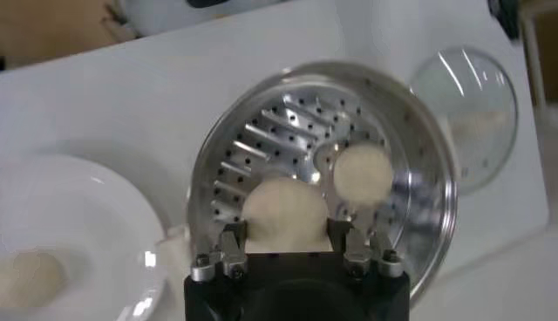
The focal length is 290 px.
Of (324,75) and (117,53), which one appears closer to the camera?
(324,75)

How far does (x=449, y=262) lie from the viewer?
60.4 cm

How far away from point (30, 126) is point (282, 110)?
1.210 feet

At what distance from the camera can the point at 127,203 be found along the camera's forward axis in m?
0.435

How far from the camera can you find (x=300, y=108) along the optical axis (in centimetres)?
35.1

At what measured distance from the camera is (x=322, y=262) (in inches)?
6.26

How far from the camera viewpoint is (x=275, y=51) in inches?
19.01

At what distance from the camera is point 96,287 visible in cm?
44.7

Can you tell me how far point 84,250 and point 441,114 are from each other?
679 millimetres

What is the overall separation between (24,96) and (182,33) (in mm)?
241

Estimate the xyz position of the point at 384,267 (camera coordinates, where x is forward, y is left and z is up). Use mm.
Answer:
(148, -53, -53)

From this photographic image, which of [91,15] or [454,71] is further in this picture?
[91,15]

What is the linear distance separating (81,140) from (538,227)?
3.089 feet

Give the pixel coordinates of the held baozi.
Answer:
(283, 214)

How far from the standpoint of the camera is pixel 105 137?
434 millimetres

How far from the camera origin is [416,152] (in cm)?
36.1

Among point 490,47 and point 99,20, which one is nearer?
point 490,47

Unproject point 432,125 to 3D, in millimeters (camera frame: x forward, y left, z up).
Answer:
(326, -172, 46)

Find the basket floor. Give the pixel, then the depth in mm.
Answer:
(262, 148), 345 mm
